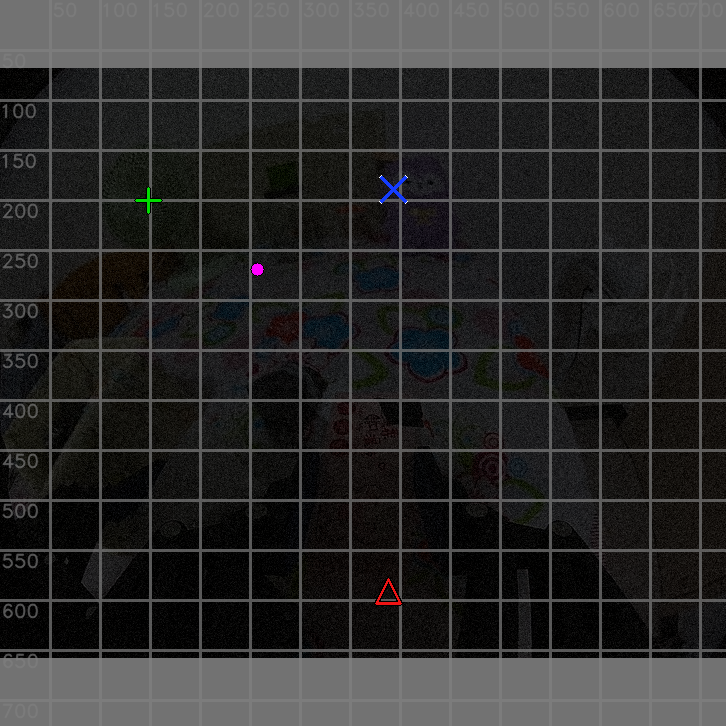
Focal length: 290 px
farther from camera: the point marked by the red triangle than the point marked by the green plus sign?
no
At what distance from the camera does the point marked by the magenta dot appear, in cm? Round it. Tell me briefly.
The point marked by the magenta dot has a depth from the camera of 50cm.
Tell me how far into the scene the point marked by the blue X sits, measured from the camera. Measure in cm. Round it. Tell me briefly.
The camera is separated from the point marked by the blue X by 45cm.
